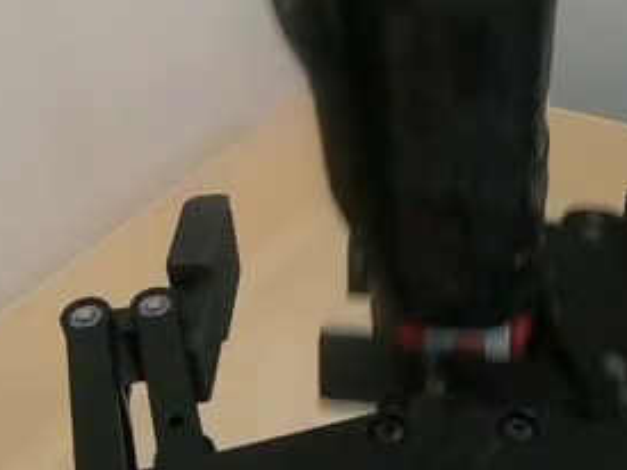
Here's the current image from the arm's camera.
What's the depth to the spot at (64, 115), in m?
0.472 metres
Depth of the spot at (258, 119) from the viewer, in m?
0.596 metres
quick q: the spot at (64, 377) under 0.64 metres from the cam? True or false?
True
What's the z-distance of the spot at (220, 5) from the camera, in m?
0.527 metres
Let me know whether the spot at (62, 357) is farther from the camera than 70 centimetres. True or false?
False
